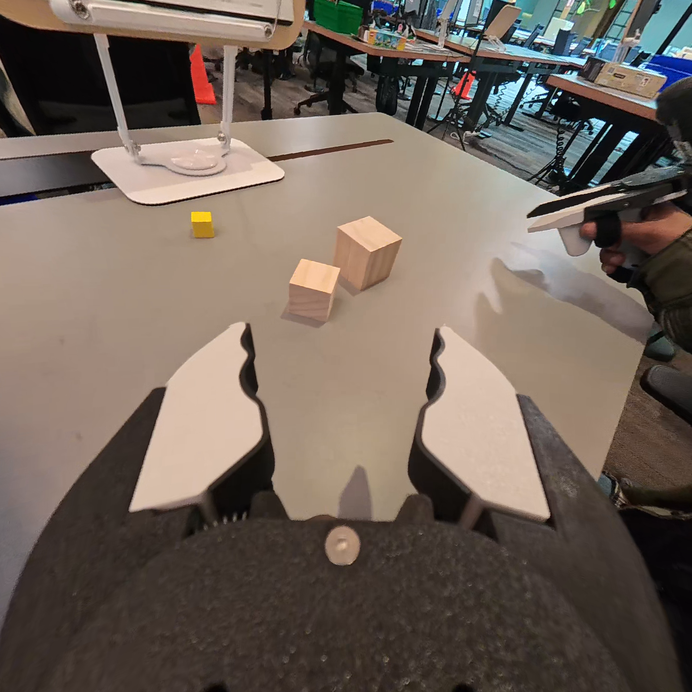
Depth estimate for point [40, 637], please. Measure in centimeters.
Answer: Around 4.2 centimeters
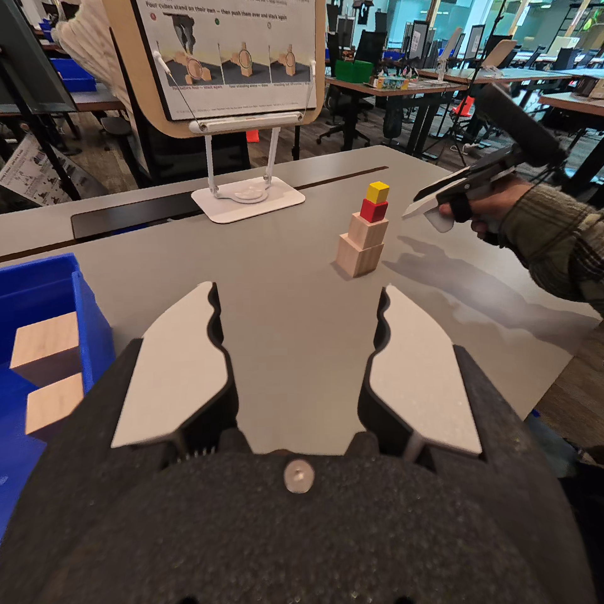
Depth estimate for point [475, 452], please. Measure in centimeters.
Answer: Around 5.8 centimeters
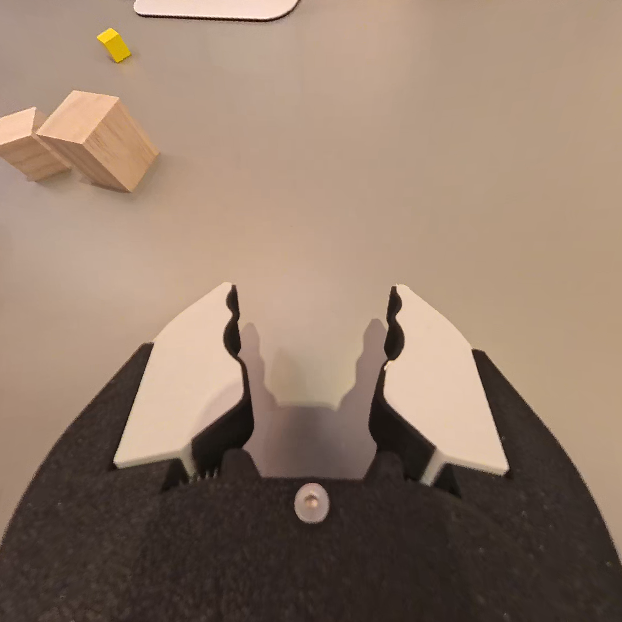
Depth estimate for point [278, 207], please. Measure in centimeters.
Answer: Around 22.7 centimeters
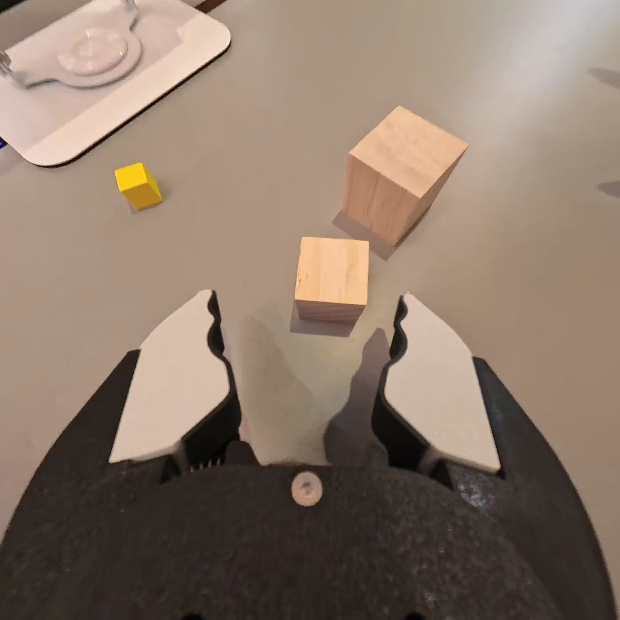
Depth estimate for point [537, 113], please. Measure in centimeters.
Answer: Around 22.6 centimeters
